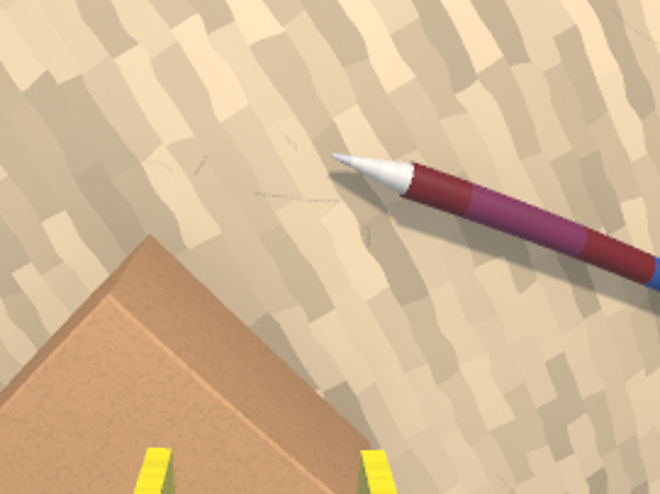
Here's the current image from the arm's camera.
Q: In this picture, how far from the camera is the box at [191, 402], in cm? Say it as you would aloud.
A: Thirteen centimetres
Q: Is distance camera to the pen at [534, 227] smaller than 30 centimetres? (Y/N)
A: Y
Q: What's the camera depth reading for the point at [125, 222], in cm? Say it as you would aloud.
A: Seventeen centimetres
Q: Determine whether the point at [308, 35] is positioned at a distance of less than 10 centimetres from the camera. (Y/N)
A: N
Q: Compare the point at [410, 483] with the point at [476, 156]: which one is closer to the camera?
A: The point at [476, 156]
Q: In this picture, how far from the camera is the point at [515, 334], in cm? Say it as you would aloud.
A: Nineteen centimetres
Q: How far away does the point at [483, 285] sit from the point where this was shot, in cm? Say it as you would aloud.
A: Nineteen centimetres
